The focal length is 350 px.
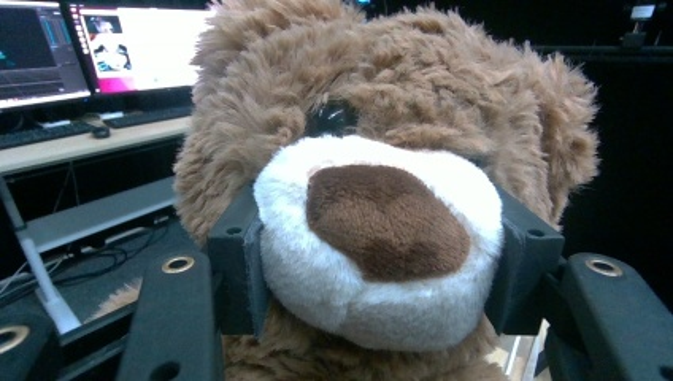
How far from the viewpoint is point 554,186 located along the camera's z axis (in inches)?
4.69

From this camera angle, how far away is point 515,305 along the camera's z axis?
79 mm

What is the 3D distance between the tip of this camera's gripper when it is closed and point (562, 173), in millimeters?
70

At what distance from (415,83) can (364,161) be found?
28 mm

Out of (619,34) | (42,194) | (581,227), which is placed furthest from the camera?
(42,194)

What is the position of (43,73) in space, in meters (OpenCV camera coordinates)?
(-1.122, -0.449, 1.308)

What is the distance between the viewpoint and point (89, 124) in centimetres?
135.1

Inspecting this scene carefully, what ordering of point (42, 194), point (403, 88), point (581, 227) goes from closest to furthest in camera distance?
point (403, 88)
point (581, 227)
point (42, 194)

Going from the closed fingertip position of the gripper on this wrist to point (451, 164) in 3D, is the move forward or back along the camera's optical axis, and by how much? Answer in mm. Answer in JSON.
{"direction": "back", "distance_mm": 25}

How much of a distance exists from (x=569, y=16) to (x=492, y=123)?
122.6 cm

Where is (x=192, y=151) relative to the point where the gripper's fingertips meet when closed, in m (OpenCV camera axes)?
(-0.058, -0.021, 0.001)

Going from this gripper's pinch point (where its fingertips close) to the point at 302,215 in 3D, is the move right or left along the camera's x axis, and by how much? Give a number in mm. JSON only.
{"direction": "left", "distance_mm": 18}

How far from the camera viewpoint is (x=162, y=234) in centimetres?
205.1

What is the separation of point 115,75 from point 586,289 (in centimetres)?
180.3

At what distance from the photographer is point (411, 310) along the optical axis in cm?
7.4

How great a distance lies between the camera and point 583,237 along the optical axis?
122.9 centimetres

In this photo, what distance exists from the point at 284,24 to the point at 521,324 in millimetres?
115

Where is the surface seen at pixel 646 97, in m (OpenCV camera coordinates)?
(0.858, -0.259, 0.947)

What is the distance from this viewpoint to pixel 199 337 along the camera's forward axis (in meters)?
0.054

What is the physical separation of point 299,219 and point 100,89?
5.727ft

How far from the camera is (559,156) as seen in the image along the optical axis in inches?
4.62

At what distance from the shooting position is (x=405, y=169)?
8.5 centimetres

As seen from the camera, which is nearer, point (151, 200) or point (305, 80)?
point (305, 80)

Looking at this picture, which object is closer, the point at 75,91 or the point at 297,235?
the point at 297,235

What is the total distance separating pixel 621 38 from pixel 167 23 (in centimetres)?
170.5

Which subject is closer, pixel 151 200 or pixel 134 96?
pixel 134 96

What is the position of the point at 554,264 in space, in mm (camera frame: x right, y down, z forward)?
(49, 16, 76)
